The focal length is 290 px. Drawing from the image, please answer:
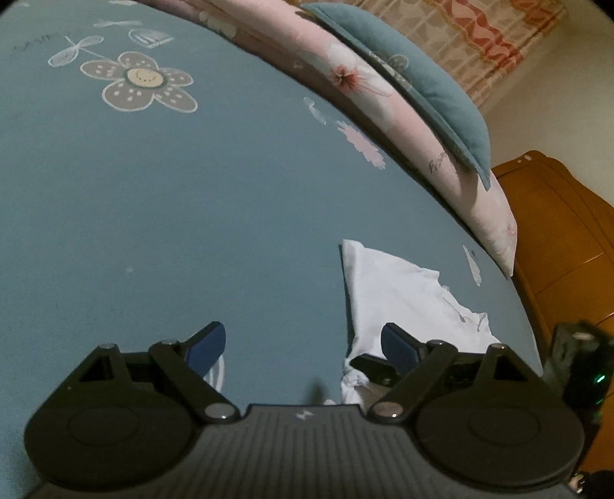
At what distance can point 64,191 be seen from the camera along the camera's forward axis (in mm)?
144

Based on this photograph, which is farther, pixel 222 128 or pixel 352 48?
pixel 352 48

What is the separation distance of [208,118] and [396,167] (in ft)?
1.706

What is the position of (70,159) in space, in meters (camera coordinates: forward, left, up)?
(0.157, 0.182, 0.077)

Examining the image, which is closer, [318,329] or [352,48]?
[318,329]

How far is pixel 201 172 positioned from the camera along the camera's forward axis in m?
0.241

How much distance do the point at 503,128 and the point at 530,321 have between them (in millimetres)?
1707

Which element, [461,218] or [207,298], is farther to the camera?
[461,218]

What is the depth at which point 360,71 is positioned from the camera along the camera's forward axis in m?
0.594

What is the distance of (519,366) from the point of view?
70 mm

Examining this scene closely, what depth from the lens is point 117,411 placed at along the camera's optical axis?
0.167ft

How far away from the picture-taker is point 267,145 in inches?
13.46

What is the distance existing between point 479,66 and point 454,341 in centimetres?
238.1

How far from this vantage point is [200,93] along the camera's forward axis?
325 mm

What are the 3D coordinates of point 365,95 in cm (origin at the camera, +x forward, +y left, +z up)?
(62.4, -15.3, 40.8)

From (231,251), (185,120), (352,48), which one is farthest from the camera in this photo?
(352,48)

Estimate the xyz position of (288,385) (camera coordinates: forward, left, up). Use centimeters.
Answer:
(17.7, 1.0, -8.4)

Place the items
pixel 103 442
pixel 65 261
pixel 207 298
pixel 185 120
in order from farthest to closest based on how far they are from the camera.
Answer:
1. pixel 185 120
2. pixel 207 298
3. pixel 65 261
4. pixel 103 442

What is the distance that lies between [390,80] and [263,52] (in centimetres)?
34.2

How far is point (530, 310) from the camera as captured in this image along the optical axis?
0.842 meters

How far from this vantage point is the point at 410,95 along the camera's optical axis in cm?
63.5

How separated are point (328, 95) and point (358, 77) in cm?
9.6

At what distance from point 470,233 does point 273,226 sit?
0.824m
